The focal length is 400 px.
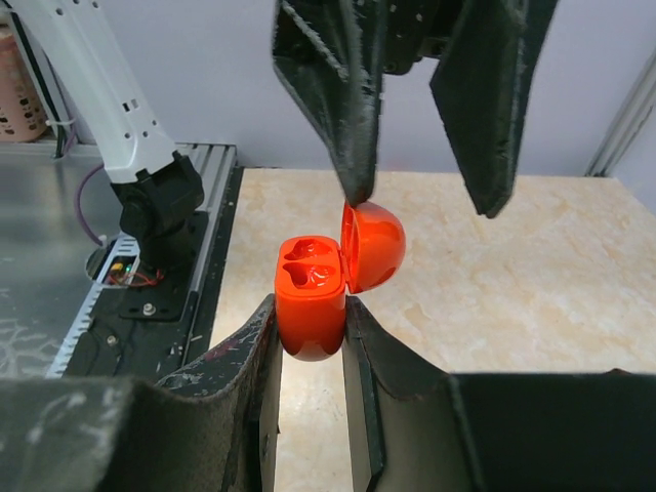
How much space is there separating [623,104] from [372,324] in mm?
861

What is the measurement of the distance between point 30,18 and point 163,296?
296mm

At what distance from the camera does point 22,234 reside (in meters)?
0.552

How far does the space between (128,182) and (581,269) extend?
1.965 ft

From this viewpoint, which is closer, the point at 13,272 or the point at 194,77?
the point at 13,272

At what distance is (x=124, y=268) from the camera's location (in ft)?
1.696

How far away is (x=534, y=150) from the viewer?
789 millimetres

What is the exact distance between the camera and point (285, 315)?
0.111 metres

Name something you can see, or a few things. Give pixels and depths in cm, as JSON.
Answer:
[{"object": "red charging case", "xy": [310, 297], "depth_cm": 10.7}]

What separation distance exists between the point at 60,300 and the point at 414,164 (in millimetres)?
632

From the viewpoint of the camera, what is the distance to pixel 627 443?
0.031 metres

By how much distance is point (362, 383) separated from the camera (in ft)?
0.283

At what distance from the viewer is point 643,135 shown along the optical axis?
725 millimetres

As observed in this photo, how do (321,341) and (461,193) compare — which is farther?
(461,193)

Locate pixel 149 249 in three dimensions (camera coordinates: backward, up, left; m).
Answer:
(-0.485, 0.000, 0.217)

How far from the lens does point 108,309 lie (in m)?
0.467

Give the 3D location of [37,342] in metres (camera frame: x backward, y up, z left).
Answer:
(-0.432, -0.102, 0.316)

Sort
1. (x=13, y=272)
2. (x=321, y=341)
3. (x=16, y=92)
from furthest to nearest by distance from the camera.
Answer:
(x=16, y=92), (x=13, y=272), (x=321, y=341)
